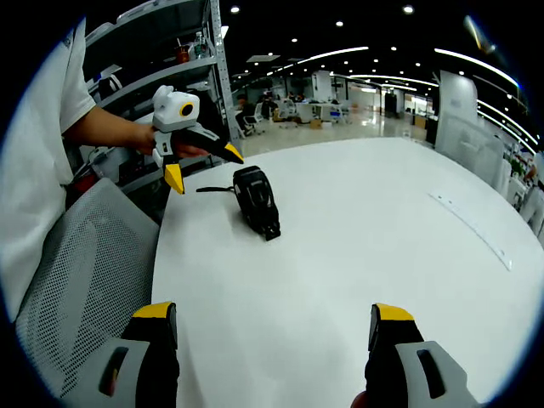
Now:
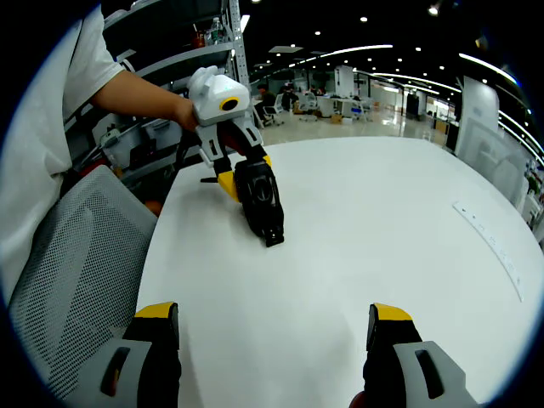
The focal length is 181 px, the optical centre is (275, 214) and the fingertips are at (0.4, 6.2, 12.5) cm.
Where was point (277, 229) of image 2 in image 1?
[274, 225]
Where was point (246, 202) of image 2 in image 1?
[245, 205]
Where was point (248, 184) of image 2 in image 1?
[247, 188]
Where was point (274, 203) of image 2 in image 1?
[270, 203]
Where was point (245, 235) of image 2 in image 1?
[245, 233]
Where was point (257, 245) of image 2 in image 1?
[257, 240]
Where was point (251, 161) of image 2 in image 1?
[247, 170]
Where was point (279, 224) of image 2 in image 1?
[275, 221]
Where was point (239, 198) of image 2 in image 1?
[238, 201]
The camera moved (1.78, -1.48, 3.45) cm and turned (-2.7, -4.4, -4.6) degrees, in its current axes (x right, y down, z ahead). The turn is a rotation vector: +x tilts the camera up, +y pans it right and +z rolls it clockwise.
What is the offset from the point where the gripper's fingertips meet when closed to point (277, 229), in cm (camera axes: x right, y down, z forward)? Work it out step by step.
Same point in image 1: (274, 225)
Lens distortion: small
Without the rotation = (274, 225) rotated by (2.7, 4.4, 4.6) degrees = (287, 217)
Parallax in y = 217 - 229 = -12 px
Pixels from centre = 217 - 214 = 3 px
Depth = (focal length × move down - pixels from centre × move ahead) / parallax = (181 × (-1.48) - 3 × 3.45) / (-12) = (-267.88 - 10.35) / (-12) = -278.23 / (-12) = 23.2 cm
Right of the camera = (x - centre x) × depth / focal length = (277 - 275) × 23.2 / 181 = 0.3 cm
Down from the camera = (y - centre y) × depth / focal length = (229 - 214) × 23.2 / 181 = 1.9 cm
From the fingertips = (right, down, depth) - fingertips = (0.3, 1.9, 23.2) - (0.4, 6.2, 12.5) = (-0.1, -4.3, 10.7) cm
Would closing now pinch that exact spot? no
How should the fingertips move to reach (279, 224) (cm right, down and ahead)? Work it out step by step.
Same point in image 1: (275, 221)
Lens distortion: small
Without the rotation = (275, 221) rotated by (2.7, 4.4, 4.6) degrees = (289, 213)
Parallax in y = 213 - 224 = -11 px
Pixels from centre = 213 - 214 = -1 px
Depth = (focal length × move down - pixels from centre × move ahead) / parallax = (181 × (-1.48) - (-1) × 3.45) / (-11) = (-267.88 - (-3.45)) / (-11) = -264.43 / (-11) = 24.0 cm
Right of the camera = (x - centre x) × depth / focal length = (279 - 275) × 24.0 / 181 = 0.5 cm
Down from the camera = (y - centre y) × depth / focal length = (224 - 214) × 24.0 / 181 = 1.3 cm
From the fingertips = (right, down, depth) - fingertips = (0.5, 1.3, 24.0) - (0.4, 6.2, 12.5) = (0.1, -4.9, 11.5) cm
Would closing now pinch that exact spot? no
